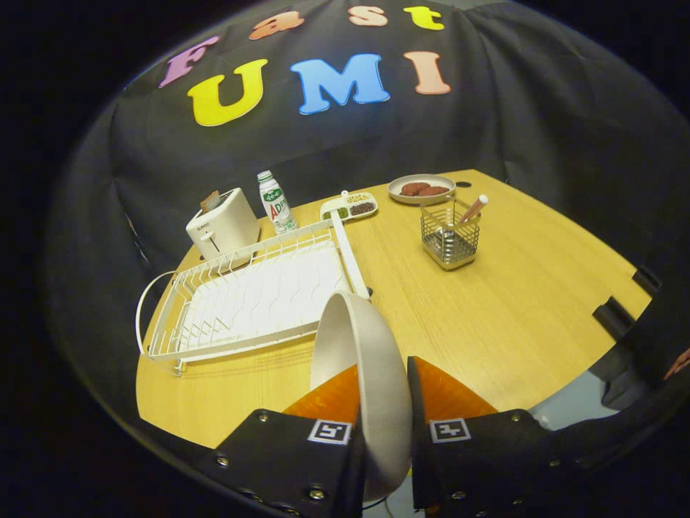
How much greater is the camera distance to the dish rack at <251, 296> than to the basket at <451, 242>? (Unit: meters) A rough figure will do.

roughly 0.09m

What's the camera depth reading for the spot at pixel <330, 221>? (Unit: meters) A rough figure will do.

roughly 0.45m

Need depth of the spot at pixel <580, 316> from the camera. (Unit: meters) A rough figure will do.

roughly 0.20m

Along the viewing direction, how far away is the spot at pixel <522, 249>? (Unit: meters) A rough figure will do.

roughly 0.34m

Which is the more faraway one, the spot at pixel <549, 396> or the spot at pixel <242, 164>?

the spot at pixel <242, 164>

